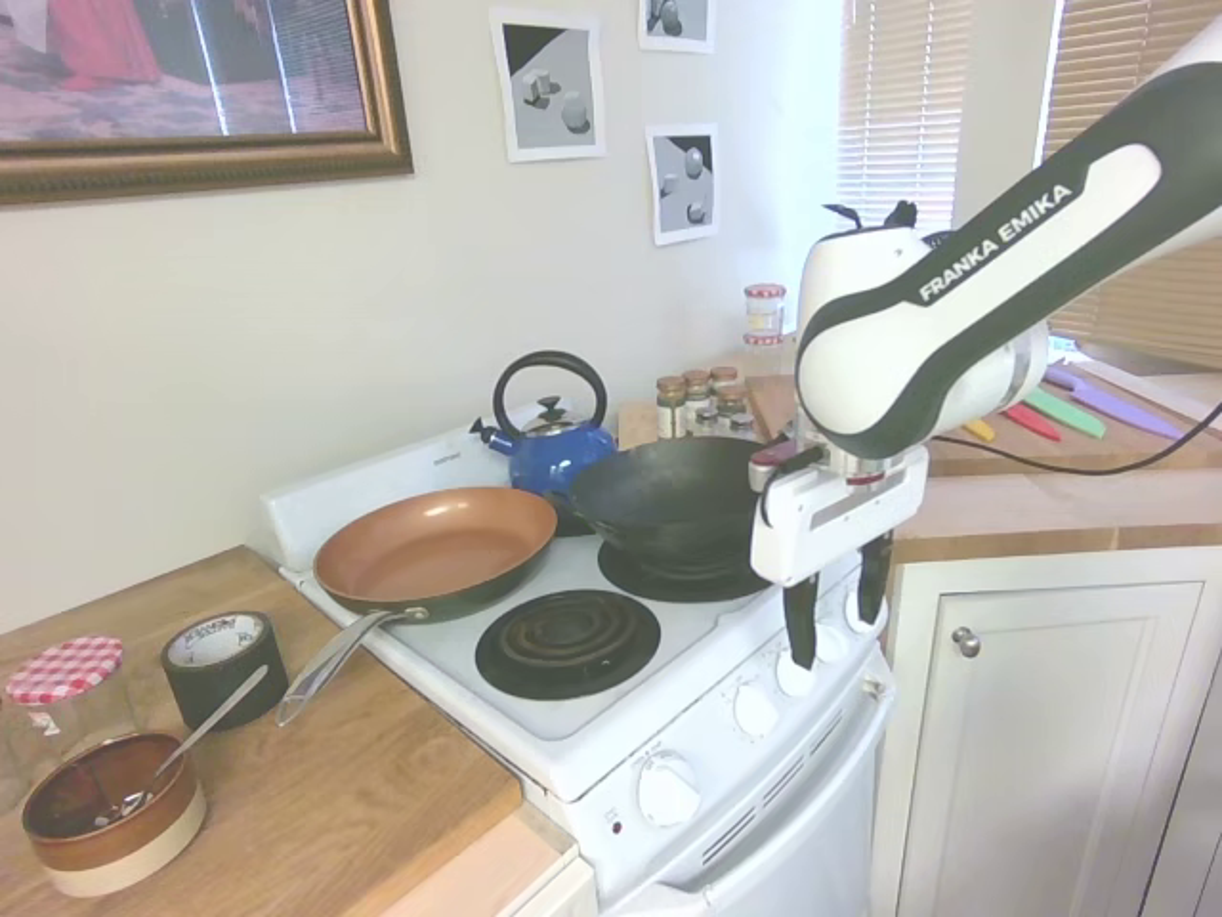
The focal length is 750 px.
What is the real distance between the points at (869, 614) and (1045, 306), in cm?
38.4
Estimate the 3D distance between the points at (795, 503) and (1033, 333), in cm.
18.9
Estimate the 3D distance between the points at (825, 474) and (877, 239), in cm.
17.5
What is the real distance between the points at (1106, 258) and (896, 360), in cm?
10.6
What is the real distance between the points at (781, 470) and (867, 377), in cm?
14.0
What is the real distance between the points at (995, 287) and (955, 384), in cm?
6.2
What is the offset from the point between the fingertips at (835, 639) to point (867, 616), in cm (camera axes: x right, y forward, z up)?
3.5, 1.7, 1.7
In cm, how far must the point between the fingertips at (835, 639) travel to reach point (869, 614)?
4.3
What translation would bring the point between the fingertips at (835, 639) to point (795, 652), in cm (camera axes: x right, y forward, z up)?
-4.1, -2.3, -0.6
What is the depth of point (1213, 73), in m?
0.31
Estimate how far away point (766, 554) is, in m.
0.57
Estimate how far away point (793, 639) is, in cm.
63.6
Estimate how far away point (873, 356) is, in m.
0.42
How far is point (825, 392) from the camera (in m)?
0.45
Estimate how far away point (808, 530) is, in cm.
56.7
